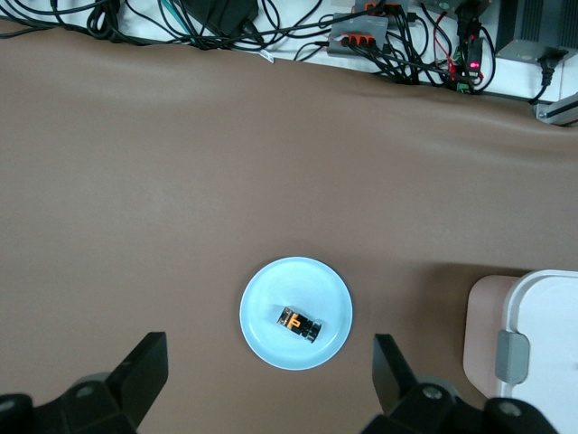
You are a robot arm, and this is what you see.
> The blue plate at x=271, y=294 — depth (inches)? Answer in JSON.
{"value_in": 23.2}
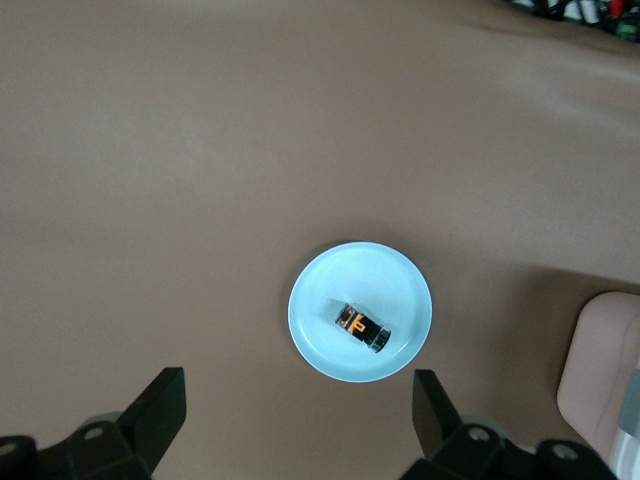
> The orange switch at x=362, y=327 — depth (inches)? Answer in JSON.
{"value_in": 18.9}
